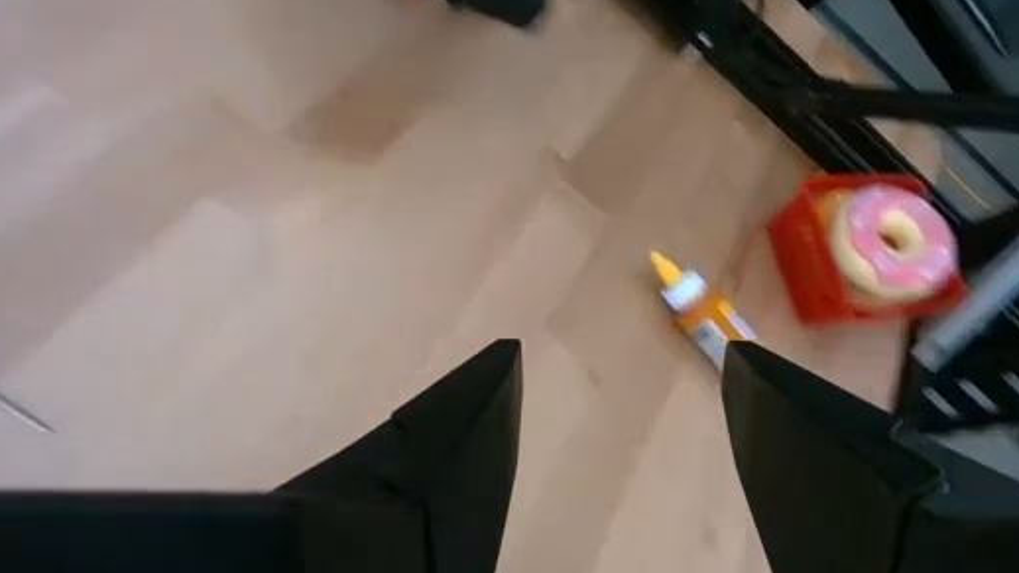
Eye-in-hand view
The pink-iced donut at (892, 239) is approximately 3.4in in width.
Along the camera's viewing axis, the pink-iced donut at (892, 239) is 17.7in out.
